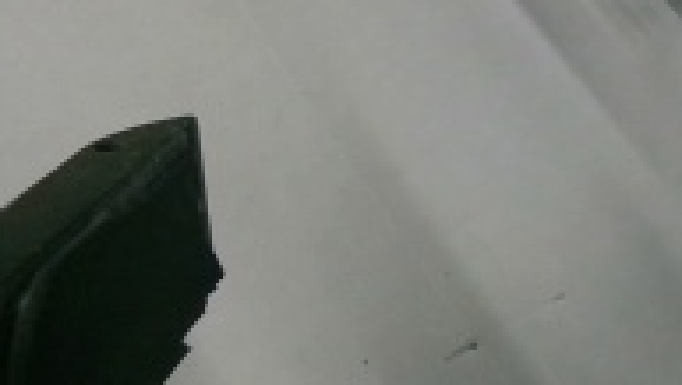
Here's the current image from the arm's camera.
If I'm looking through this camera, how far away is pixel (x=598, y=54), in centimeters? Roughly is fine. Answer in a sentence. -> The distance between the lens and pixel (x=598, y=54) is 14 centimeters.
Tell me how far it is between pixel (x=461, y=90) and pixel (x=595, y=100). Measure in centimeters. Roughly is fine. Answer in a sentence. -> A string stretched from pixel (x=461, y=90) to pixel (x=595, y=100) would measure 3 centimeters.
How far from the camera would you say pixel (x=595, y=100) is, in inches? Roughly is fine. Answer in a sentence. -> The estimated depth of pixel (x=595, y=100) from the camera is 6 inches.
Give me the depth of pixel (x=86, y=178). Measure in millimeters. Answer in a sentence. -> Pixel (x=86, y=178) appears at a camera distance of 80 millimeters.
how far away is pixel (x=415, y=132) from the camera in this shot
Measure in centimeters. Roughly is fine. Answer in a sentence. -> Measured from the camera, pixel (x=415, y=132) is 15 centimeters away.
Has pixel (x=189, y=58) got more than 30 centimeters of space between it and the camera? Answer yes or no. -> no
